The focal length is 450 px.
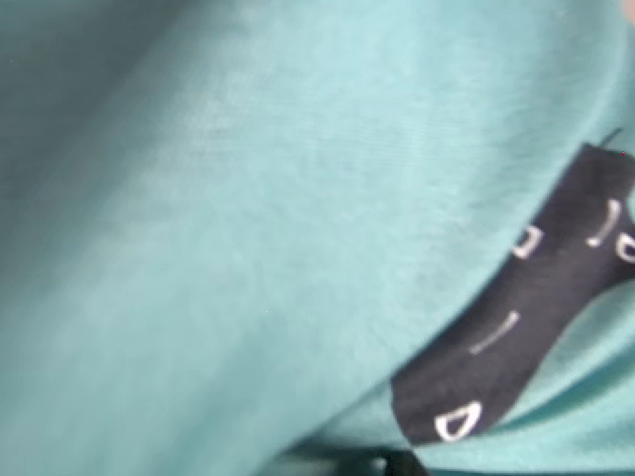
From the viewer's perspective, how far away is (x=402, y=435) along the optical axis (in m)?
0.084

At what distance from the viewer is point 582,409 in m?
0.103

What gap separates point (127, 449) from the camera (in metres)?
0.060

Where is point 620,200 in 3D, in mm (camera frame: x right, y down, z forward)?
(61, -8, 98)

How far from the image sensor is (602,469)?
0.109 metres

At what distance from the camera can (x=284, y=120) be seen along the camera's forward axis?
0.174 feet

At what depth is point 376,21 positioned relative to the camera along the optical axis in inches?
2.27

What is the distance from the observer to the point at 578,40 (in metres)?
0.086

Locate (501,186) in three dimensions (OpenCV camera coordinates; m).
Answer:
(0.029, -0.008, 0.074)

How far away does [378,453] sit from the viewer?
0.084 m

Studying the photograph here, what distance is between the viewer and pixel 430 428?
87mm

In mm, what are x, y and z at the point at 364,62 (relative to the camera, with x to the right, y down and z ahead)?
(6, -21, 57)
